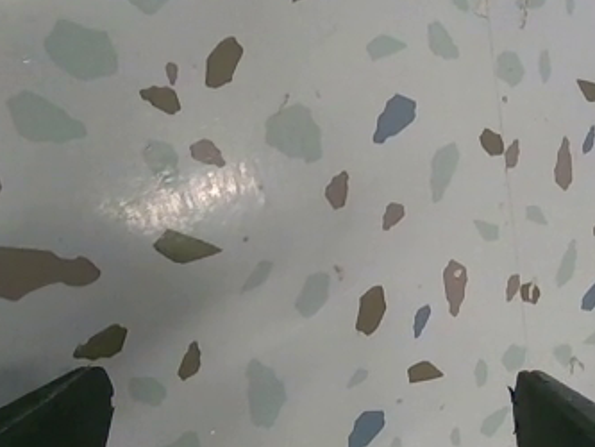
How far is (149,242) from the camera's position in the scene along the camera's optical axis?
0.17 meters

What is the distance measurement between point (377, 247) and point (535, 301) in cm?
9.2

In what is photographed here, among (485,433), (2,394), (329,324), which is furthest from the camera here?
(485,433)

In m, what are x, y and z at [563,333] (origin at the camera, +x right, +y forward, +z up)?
(0.114, 0.289, -0.047)

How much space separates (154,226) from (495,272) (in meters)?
0.14

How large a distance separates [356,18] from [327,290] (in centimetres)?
7.9

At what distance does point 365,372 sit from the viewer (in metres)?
0.22

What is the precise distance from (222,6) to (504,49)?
109 millimetres

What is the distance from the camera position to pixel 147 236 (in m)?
0.17

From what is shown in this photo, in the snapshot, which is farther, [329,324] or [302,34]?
[329,324]

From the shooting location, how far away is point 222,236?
186 millimetres

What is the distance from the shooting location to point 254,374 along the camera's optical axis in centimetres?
19.9

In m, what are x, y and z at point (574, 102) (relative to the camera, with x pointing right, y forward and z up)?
(0.108, 0.268, 0.047)

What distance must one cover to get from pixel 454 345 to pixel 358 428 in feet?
0.16

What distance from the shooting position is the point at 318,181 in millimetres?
202

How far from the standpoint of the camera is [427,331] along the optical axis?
0.24m

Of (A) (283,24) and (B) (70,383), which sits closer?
(B) (70,383)

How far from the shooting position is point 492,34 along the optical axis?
0.23m

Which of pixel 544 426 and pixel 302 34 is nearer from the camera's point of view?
pixel 544 426

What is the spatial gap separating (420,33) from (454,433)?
0.479 ft

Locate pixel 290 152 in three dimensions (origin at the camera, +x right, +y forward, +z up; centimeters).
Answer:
(-0.2, 19.5, 1.9)

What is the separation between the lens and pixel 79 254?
16.5 centimetres

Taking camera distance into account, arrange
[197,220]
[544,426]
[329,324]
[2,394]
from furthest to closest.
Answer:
[329,324]
[197,220]
[2,394]
[544,426]
